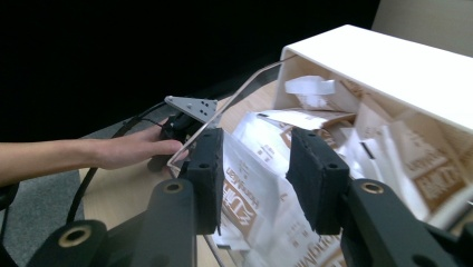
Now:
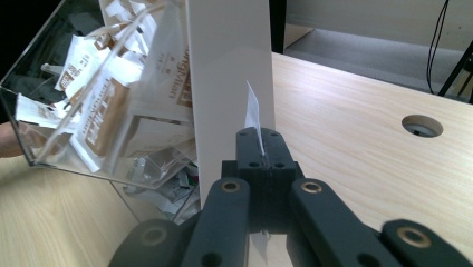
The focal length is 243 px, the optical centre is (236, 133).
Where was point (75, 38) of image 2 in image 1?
[249, 115]
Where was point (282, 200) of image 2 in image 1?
on the gripper
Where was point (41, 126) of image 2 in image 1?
[234, 249]
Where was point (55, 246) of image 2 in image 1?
out of view
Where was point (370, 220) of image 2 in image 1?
out of view
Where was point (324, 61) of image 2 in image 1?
hidden
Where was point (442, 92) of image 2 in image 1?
out of view
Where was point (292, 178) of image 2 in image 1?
on the gripper
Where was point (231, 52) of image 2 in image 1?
out of view
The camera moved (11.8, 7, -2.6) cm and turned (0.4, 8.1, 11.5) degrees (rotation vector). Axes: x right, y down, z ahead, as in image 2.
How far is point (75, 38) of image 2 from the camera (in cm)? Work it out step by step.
In image 1: (249, 115)
Lens distortion: small
With the camera's turn undone = (249, 115) rotated by (-0.4, -8.1, -11.5) degrees = (211, 118)
Disparity in x = 211 - 75 = 136 px
Pixels from centre = 211 - 236 = -25 px
Depth = (focal length * move right - pixels from centre * move ahead) / disparity = (243 * 11.8 - (-25) * (-2.6)) / 136 = (2867.4 - 65) / 136 = 2802.4 / 136 = 20.6 cm
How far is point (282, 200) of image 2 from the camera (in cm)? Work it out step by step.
In image 1: it moves with the camera, so can't triangulate
Depth by eye: about 8.1 cm
